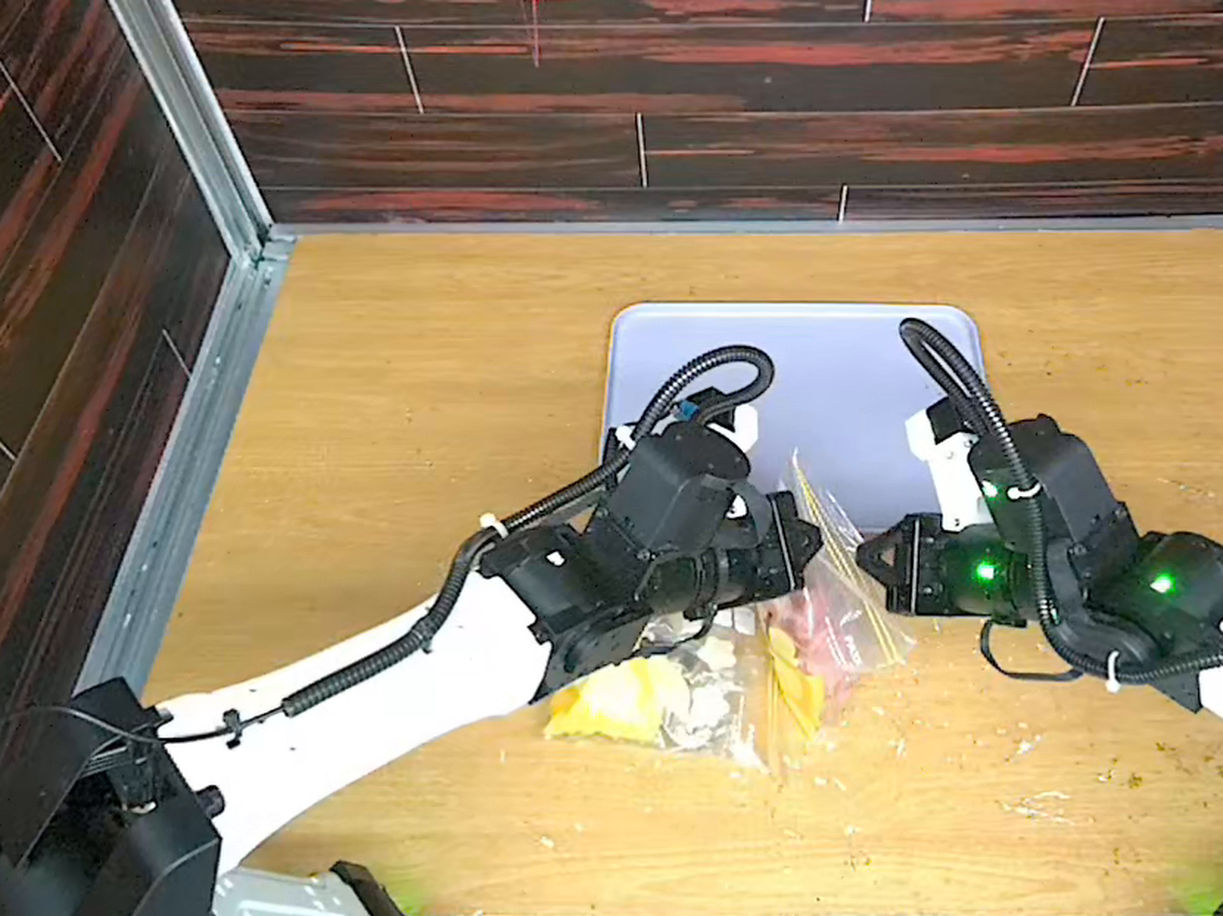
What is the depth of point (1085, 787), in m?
0.846
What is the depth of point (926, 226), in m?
1.239
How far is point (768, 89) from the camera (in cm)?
108.9
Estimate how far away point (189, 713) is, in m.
0.454
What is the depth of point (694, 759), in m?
0.846
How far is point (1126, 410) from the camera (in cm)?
106.9
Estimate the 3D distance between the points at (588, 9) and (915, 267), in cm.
44.6
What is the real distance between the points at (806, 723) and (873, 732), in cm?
5.6
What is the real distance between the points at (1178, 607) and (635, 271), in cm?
73.6
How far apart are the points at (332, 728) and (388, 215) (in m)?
0.857
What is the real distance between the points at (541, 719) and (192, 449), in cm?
48.9
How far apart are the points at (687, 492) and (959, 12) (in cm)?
62.9
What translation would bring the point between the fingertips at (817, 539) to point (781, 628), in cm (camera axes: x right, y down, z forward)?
-2.3, 7.6, 4.1
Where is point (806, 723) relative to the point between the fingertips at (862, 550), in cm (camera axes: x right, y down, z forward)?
-3.7, 15.0, 5.7
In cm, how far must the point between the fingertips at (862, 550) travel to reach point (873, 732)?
17.5
